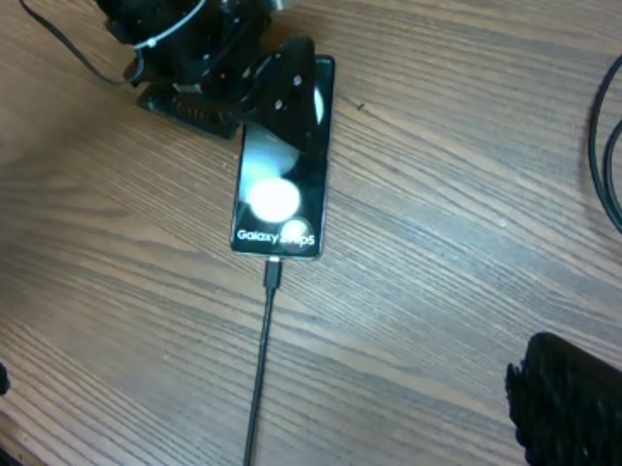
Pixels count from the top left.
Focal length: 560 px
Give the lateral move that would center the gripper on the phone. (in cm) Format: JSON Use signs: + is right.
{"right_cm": 1.2}
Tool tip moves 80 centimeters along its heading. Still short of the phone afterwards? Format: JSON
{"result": false}
